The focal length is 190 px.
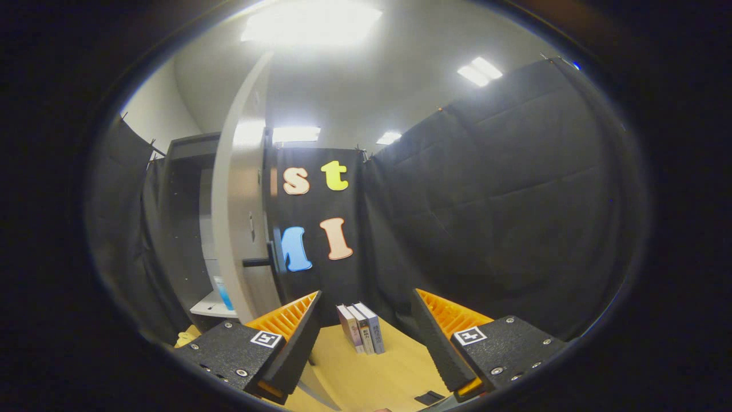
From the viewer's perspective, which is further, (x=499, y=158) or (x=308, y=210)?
(x=308, y=210)

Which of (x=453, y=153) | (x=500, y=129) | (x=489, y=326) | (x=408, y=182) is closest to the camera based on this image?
(x=489, y=326)

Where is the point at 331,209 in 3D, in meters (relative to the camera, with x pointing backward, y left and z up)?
(-1.299, 0.276, 0.030)

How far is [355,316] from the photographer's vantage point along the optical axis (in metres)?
0.549

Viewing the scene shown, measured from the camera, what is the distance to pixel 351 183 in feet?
4.785

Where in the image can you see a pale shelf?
[213,307]

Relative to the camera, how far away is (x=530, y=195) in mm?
496

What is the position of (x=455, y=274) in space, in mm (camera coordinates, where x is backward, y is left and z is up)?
(-798, -408, -341)

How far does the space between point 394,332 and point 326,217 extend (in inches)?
36.16

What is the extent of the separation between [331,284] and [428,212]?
30.29 inches

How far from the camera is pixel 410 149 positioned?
1.073m

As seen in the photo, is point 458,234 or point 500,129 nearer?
point 500,129

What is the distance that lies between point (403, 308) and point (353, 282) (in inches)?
15.47

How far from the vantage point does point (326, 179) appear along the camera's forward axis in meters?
1.363

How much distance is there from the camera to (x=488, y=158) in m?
0.640

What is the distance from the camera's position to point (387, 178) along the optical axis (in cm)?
129.2

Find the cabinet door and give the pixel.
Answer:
(238, 229)

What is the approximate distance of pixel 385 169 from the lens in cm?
130.7

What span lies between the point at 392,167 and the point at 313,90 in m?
1.666

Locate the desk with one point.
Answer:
(372,380)
